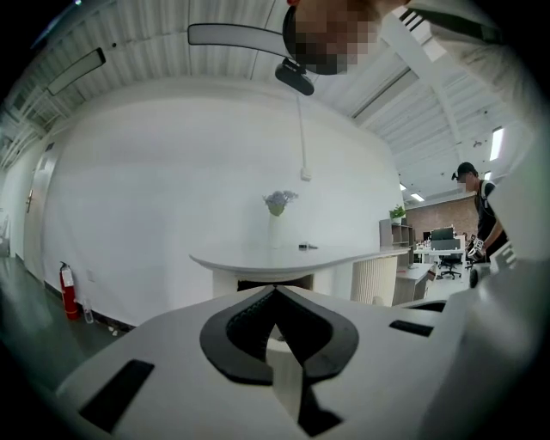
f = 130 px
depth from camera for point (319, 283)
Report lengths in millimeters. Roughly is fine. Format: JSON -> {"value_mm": 911}
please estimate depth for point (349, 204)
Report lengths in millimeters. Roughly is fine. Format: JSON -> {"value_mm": 1143}
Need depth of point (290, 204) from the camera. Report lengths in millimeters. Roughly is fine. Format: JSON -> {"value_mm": 951}
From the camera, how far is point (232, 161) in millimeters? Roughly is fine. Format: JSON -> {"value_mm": 854}
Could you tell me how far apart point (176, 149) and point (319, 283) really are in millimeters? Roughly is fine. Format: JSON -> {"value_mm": 1457}
